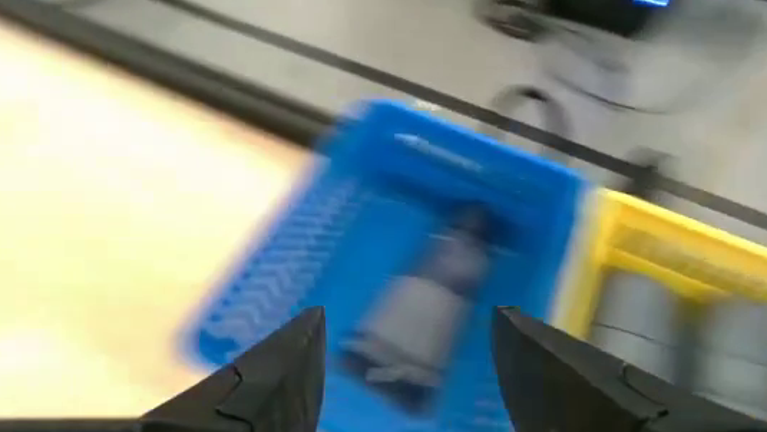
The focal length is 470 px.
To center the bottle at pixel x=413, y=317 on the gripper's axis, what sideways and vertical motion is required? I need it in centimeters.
right by 1.2 cm, down by 4.9 cm

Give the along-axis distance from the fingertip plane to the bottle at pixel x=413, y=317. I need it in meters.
0.090 m

